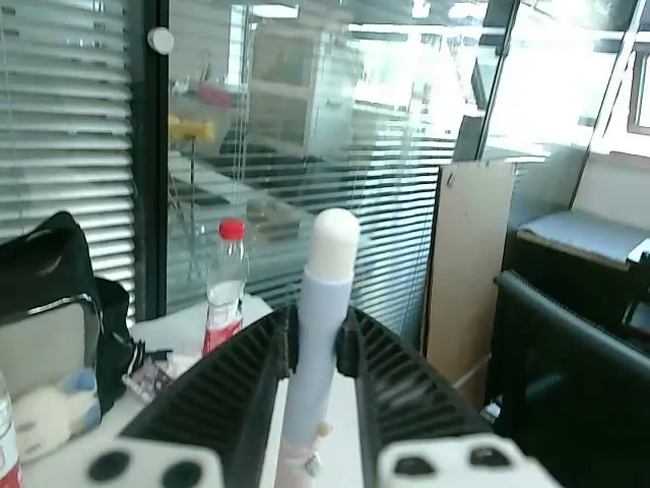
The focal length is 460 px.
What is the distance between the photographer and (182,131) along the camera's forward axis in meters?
0.734

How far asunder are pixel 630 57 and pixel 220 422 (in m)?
2.007

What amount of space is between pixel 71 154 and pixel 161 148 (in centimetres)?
11.8

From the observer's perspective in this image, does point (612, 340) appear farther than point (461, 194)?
No

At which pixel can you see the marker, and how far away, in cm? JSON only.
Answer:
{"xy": [331, 245], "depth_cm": 12.6}

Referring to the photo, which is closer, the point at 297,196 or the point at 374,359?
the point at 374,359

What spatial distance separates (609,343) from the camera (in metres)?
0.497

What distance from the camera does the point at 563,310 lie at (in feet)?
1.782

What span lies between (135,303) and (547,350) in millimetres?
618

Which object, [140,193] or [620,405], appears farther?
[140,193]

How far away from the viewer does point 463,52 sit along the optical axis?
115.0 centimetres

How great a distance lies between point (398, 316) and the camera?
1.332 m

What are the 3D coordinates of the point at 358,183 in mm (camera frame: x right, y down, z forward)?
(50, -140, 1052)

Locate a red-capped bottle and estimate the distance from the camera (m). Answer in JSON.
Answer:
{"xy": [224, 284], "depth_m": 0.591}

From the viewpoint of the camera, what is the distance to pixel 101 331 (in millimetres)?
494

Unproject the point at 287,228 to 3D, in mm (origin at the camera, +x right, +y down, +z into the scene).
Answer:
(-101, -34, 954)

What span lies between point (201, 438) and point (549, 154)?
1675 millimetres

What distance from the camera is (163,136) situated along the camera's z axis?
0.677m

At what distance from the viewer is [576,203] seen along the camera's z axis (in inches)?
70.95

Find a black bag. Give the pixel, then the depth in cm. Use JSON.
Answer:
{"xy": [62, 276], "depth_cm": 45.4}
